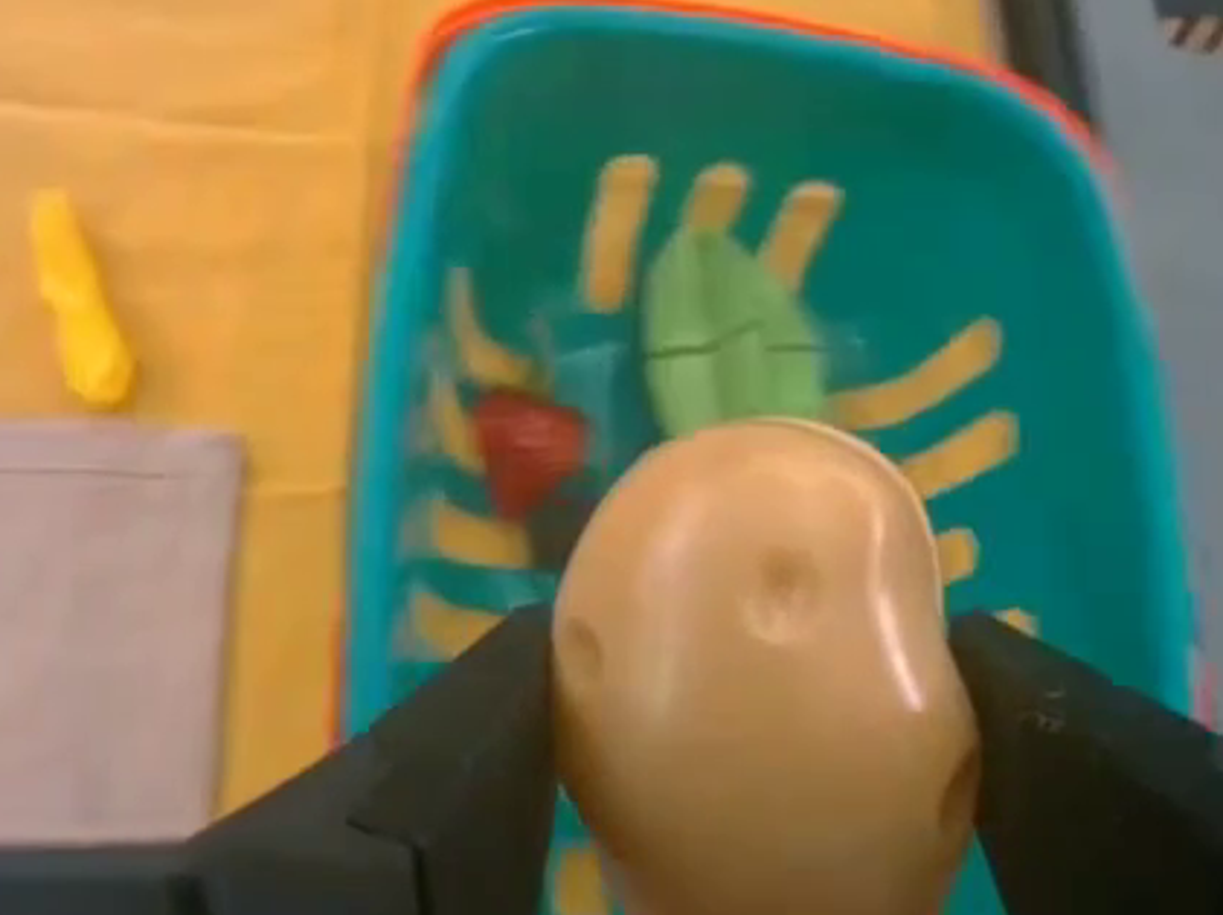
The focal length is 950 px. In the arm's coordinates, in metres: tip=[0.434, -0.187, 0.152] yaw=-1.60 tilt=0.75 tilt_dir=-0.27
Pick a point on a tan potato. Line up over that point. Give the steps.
Tan potato: pixel (768, 686)
Where the gripper would land: (736, 665)
Gap right in the picture ≈ -0.004 m
Gap up in the picture ≈ -0.006 m
Picture right, in the arm's axes = (cos(yaw), sin(yaw)) = (cos(-1.60), sin(-1.60)) = (-0.029, -1.000)
Picture up, in the arm's axes = (-sin(yaw), cos(yaw)) = (1.000, -0.029)
Move = gap right × picture right + gap up × picture up = -0.004 × (-0.029, -1.000) + (-0.006) × (1.000, -0.029) = (-0.006, 0.004) m
Target = tip + move = (0.434, -0.187) + (-0.006, 0.004) = (0.428, -0.183) m
Distance to move = √((-0.006)² + 0.004²) = 0.007 m
Lined up before the move (within 0.02 m)? 0.007 < 0.02, so yes
